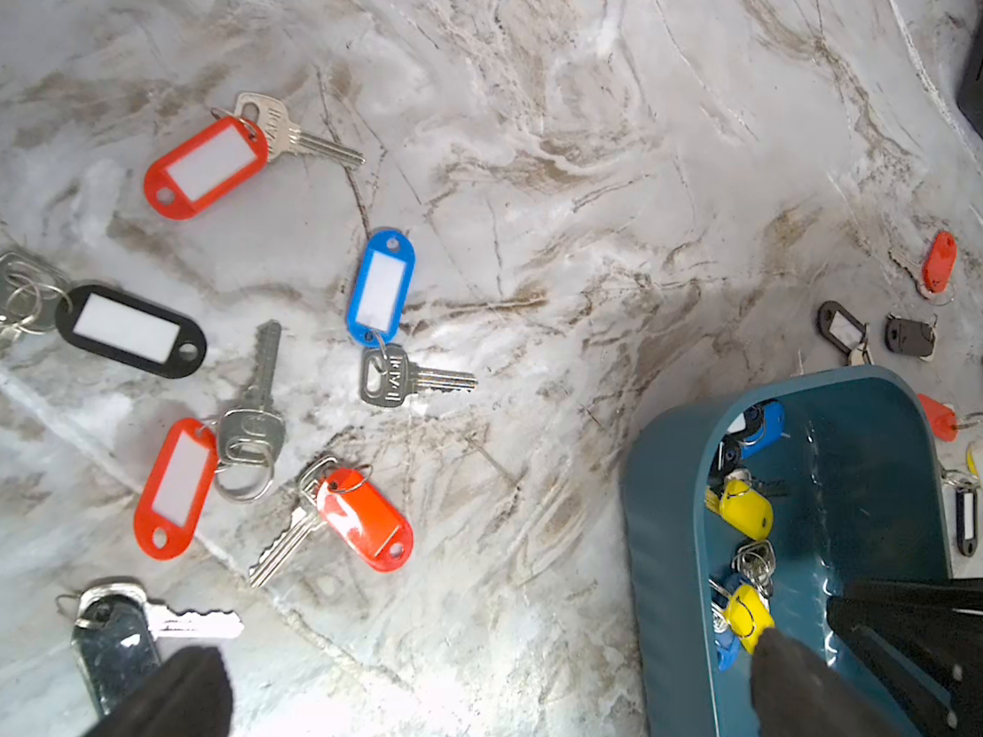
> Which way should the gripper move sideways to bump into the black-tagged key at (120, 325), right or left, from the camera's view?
left
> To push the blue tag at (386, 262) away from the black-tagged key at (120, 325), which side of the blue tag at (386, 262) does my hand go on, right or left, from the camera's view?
left
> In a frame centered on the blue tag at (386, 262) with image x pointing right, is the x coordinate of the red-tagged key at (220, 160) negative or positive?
negative
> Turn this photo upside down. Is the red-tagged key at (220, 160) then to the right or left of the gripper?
right
